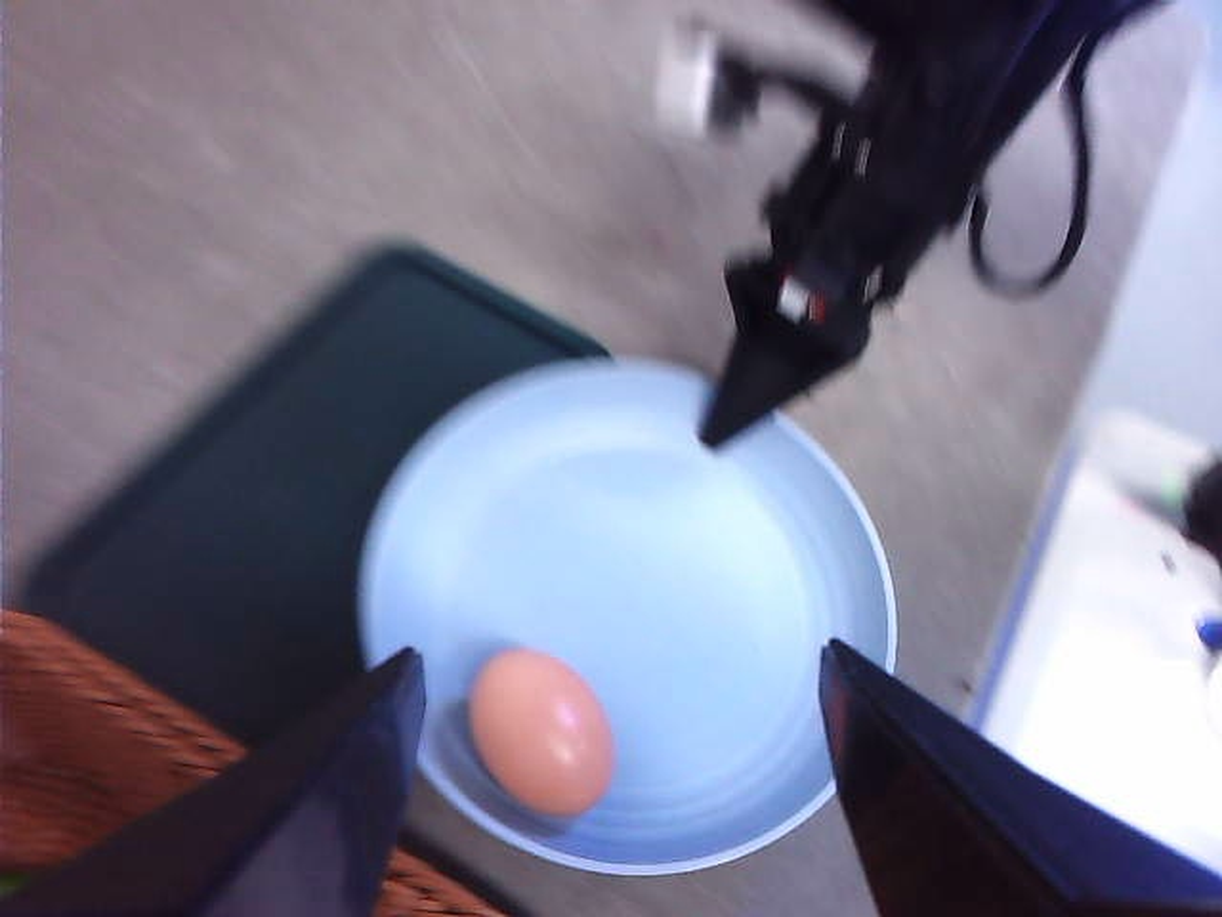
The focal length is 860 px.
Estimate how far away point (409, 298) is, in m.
0.471
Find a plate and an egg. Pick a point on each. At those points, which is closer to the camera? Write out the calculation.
Plate: at (562, 520), depth ≈ 38.1 cm
Egg: at (541, 730), depth ≈ 29.6 cm
Compare the depths: 29.6 < 38.1
Closer to the camera: egg
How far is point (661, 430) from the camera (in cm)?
38.8
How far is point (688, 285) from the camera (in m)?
0.499
